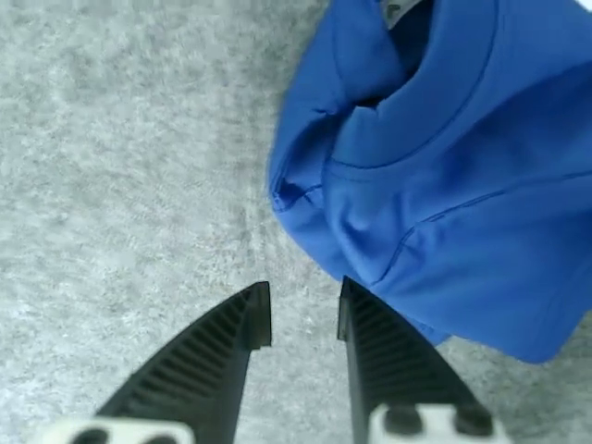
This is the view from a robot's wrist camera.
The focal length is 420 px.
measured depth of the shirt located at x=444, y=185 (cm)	16.8
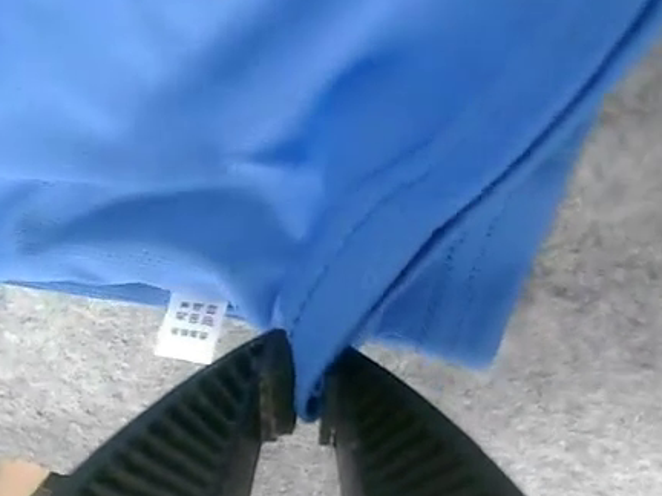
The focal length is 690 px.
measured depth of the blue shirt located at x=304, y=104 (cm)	14.1
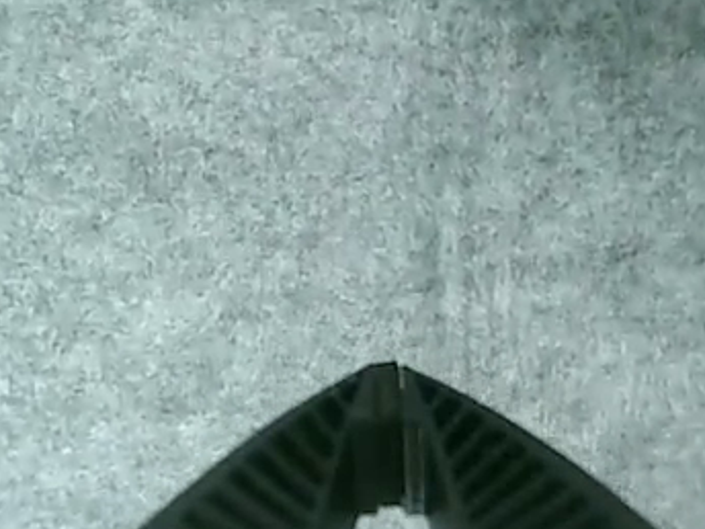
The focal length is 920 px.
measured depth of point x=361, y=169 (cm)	20.8
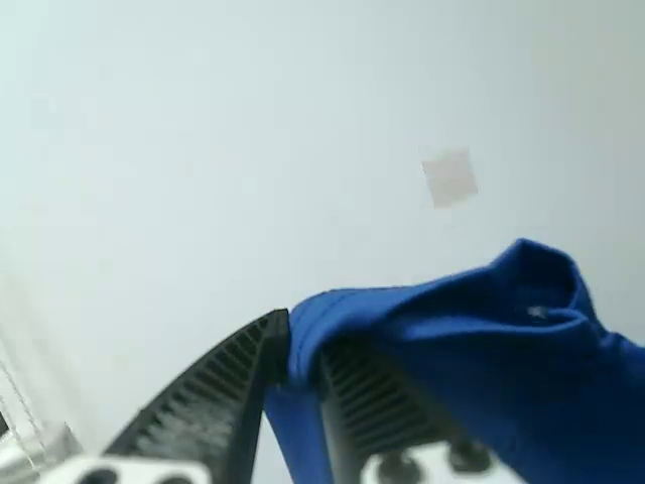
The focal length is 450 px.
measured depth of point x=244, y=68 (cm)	53.4
